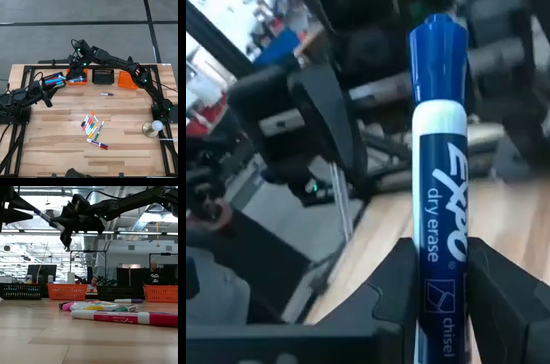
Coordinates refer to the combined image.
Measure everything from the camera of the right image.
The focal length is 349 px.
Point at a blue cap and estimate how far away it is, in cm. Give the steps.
Location: (439, 62)
Opposite edges: (411, 59), (465, 59)
Apparent size = 465 - 411 = 54 px
True size ~ 1.6 cm
Depth = focal length * true size / apparent size = 349 * 1.6 / 54 = 10.3 cm
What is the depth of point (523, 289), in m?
0.07
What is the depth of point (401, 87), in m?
0.21
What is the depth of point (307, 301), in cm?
62.1
